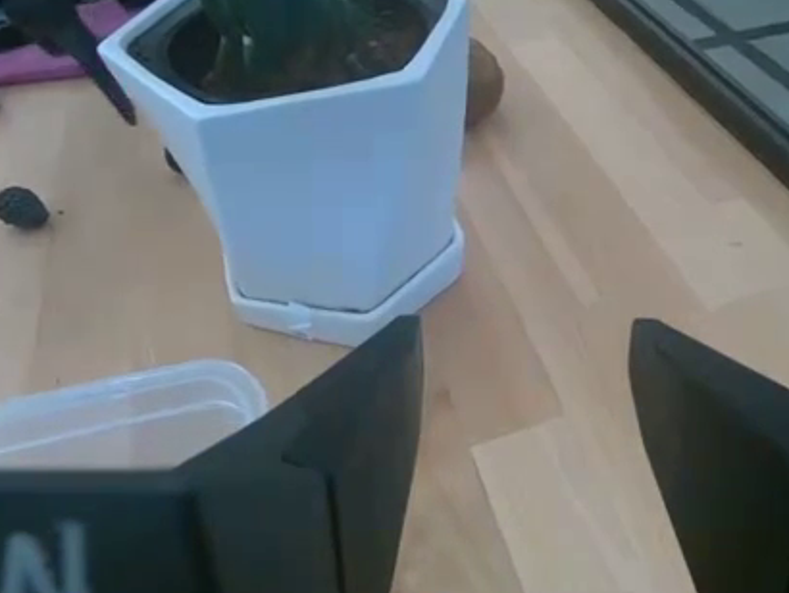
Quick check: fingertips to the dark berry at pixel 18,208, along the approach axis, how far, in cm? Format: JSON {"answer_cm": 24.3}
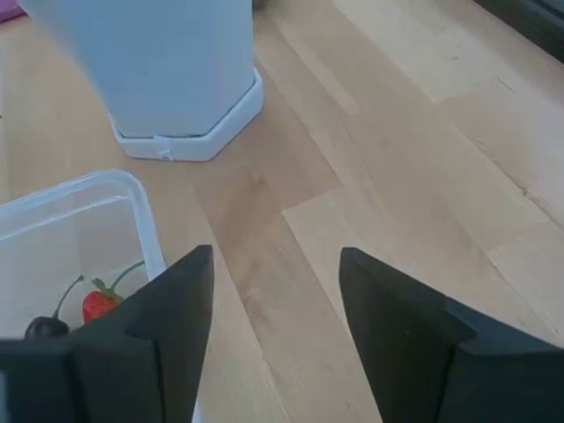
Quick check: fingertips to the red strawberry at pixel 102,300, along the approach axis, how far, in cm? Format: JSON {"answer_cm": 9.9}
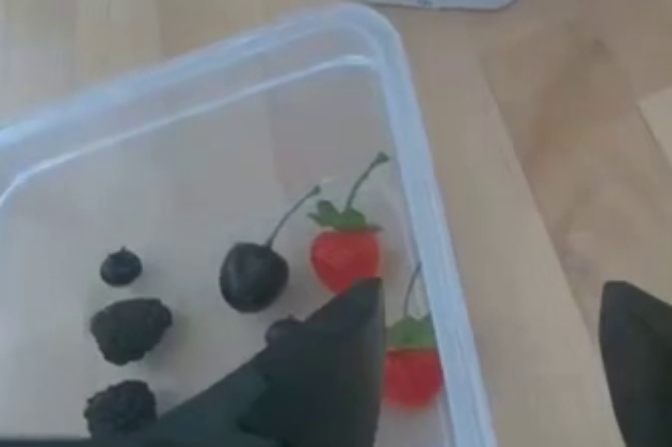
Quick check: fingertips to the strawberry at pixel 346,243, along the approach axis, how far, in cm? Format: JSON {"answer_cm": 11.5}
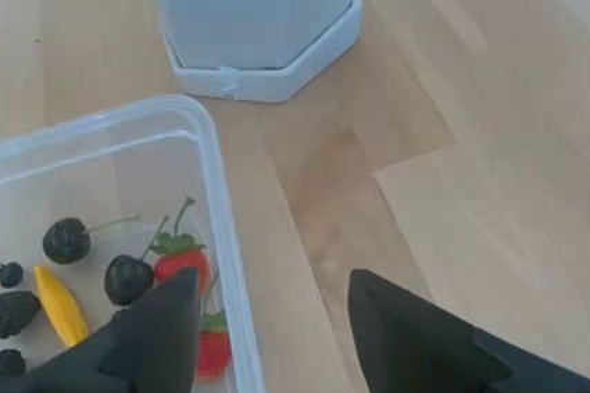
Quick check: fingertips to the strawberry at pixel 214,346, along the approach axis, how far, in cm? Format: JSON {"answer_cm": 7.1}
